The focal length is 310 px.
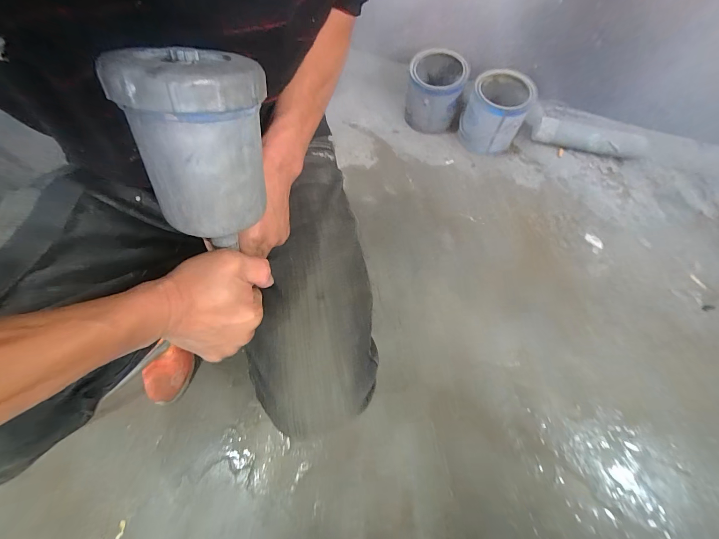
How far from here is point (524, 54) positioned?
2.724 feet

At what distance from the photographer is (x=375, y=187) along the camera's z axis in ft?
2.881

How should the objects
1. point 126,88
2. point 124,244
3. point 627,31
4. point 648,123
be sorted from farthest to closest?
1. point 648,123
2. point 627,31
3. point 124,244
4. point 126,88

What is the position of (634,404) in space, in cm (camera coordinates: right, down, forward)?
(57.5, 28.3, 64.6)

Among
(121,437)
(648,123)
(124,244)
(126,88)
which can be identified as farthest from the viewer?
(648,123)

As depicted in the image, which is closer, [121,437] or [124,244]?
[124,244]

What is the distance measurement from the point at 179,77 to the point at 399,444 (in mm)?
663

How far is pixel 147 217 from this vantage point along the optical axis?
387 millimetres

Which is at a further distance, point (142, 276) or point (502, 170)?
point (502, 170)

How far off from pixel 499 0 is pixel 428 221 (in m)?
0.559

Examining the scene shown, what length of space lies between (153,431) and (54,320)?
1.890ft

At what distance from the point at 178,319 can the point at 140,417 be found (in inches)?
21.38

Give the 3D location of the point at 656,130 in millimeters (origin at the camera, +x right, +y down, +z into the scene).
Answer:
(824, -387, 858)

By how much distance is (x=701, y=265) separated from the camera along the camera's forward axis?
2.518 feet

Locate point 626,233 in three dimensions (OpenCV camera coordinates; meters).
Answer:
(0.703, -0.095, 0.813)

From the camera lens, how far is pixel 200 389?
0.667 m

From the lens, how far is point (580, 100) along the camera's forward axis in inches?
34.91

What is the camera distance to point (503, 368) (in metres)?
0.669

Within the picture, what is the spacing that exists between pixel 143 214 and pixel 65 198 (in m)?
0.071

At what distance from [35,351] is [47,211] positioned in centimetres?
23.0

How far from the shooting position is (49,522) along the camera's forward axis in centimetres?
56.8

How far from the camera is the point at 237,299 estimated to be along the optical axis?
0.939 ft

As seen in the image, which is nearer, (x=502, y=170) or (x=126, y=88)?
(x=126, y=88)
